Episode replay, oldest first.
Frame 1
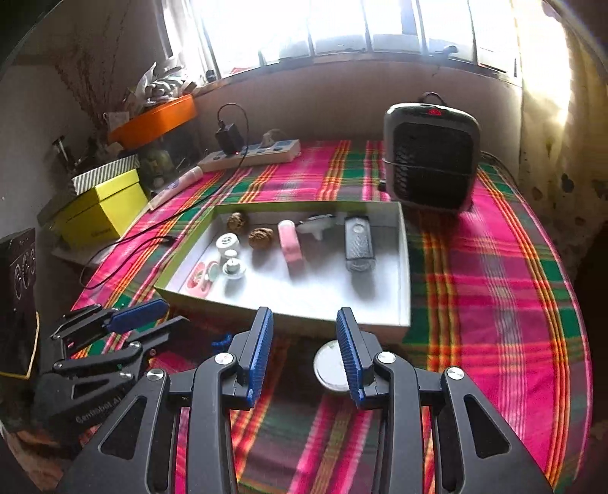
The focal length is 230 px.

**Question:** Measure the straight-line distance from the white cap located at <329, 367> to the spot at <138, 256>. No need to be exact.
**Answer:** That's roughly 14 inches.

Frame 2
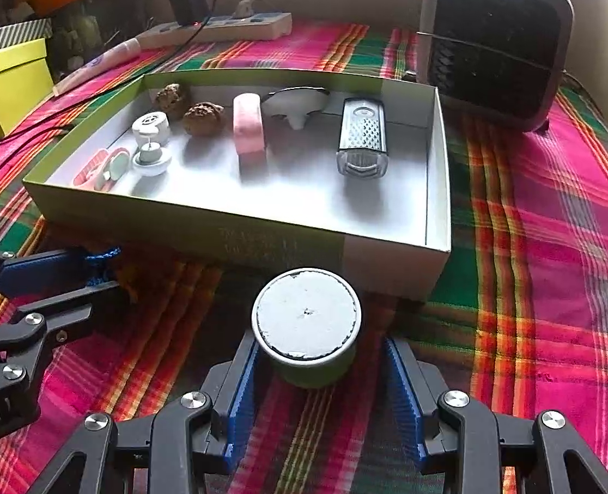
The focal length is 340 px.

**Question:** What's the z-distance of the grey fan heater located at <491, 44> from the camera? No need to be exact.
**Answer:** 7 inches or so.

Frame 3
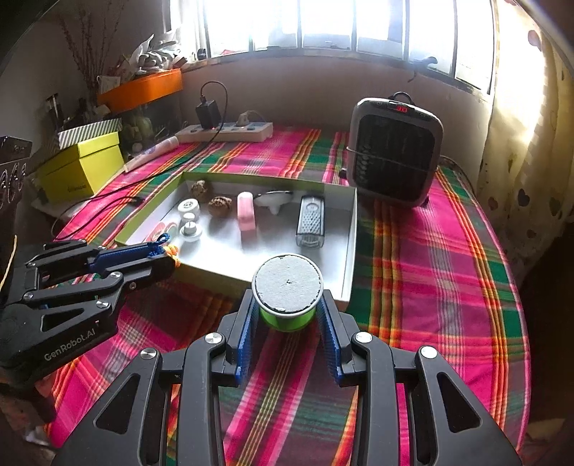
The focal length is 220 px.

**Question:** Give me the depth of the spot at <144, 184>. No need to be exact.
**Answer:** The camera is 14 inches from the spot at <144, 184>.

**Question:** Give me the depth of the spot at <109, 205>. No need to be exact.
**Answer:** 12 inches.

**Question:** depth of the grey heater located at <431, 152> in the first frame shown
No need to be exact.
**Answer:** 8 inches.

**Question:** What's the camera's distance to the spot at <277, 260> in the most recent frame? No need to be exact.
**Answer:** Close to 4 inches.

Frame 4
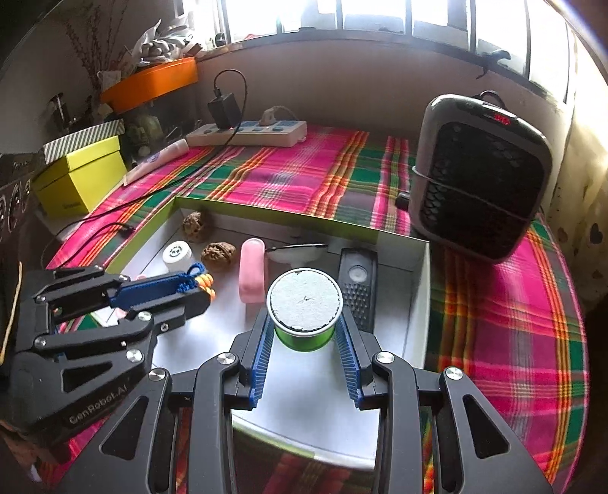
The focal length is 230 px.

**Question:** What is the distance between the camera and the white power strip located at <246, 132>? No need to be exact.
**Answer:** 14 inches from the camera.

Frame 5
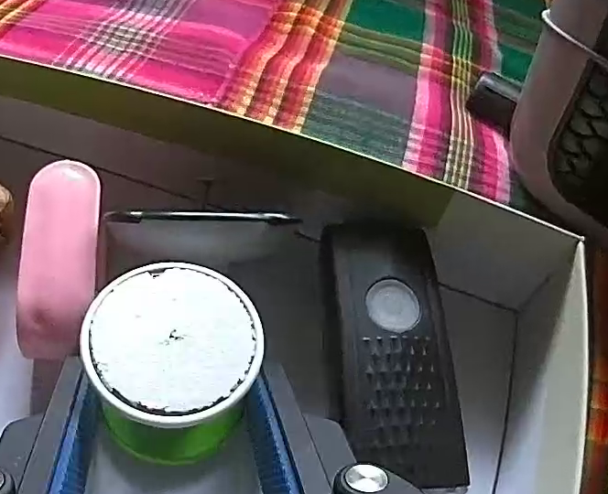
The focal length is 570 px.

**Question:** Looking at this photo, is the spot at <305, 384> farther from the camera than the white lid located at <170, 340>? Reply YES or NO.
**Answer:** YES

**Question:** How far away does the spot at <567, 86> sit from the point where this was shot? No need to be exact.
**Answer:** It's roughly 6 inches from the lens.

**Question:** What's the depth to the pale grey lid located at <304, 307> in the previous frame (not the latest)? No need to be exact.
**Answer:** Close to 4 inches.

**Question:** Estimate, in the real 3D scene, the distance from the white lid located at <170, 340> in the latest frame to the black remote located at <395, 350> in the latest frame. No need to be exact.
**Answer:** About 2 inches, straight-line.

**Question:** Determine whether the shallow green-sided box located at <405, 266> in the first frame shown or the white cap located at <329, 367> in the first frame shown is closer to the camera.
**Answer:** It looks like the white cap is nearer.

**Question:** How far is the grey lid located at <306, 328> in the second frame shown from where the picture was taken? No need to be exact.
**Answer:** It's 4 inches away.

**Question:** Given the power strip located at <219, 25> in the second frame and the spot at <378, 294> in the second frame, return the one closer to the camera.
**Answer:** The spot at <378, 294> in the second frame is closer.

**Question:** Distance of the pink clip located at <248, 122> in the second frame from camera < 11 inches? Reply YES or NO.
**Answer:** YES

